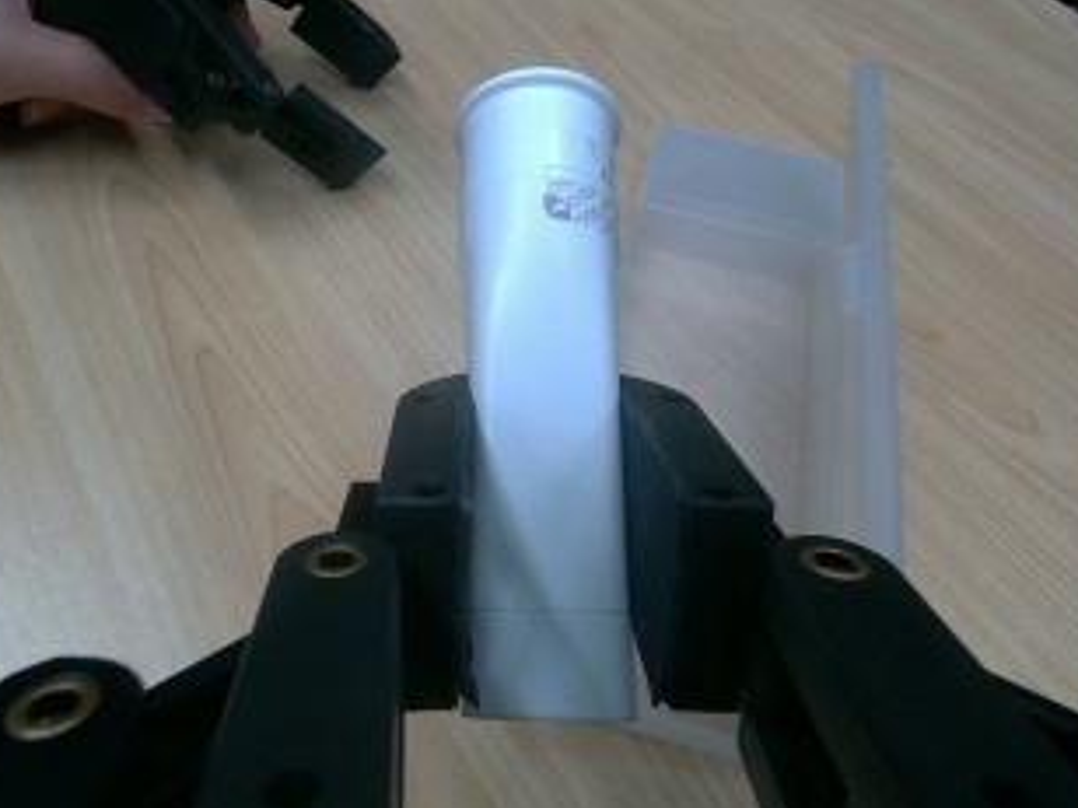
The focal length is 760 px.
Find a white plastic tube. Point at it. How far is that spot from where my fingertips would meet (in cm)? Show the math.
Where the fingertips would meet: pixel (524, 453), depth ≈ 11.2 cm
White plastic tube: pixel (540, 117), depth ≈ 12.3 cm
Forward = object depth − fingertip depth = 12.3 − 11.2 = 1.1 cm
Right of the fingertips ≈ 0.4 cm
Down from the fingertips ≈ -5.4 cm
Distance = √(forward² + right² + down²) = √(1.1² + 0.4² + (-5.4)²) = 5.5 cm
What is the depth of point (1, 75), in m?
0.243
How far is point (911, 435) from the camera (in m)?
0.244
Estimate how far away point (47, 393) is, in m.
0.231
